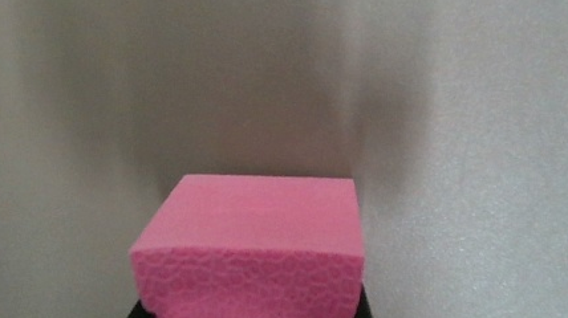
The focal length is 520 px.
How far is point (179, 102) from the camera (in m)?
0.18
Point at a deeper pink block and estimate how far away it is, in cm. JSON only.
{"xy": [248, 264], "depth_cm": 12.3}
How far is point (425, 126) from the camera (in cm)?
17.4
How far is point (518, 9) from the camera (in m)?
0.16
